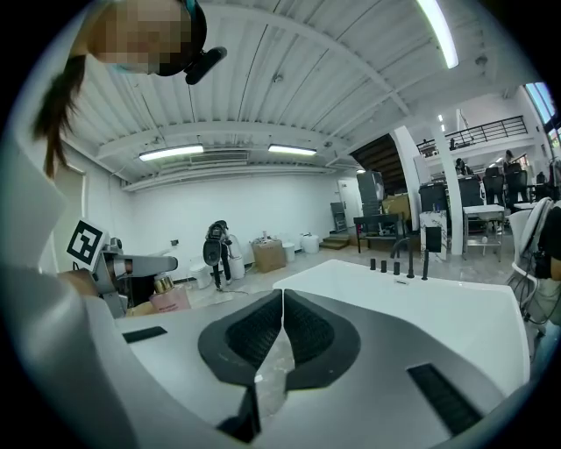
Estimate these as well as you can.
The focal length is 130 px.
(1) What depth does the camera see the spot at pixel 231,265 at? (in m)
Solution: Roughly 2.781 m from the viewpoint.
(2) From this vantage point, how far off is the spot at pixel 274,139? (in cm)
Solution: Roughly 269.0 cm.
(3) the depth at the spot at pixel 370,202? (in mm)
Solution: It's roughly 3091 mm from the lens.
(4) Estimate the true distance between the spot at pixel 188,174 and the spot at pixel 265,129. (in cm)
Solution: That's roughly 200.9 cm.
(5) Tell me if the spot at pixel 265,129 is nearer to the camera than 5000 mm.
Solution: Yes
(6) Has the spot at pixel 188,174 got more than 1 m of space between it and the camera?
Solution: Yes
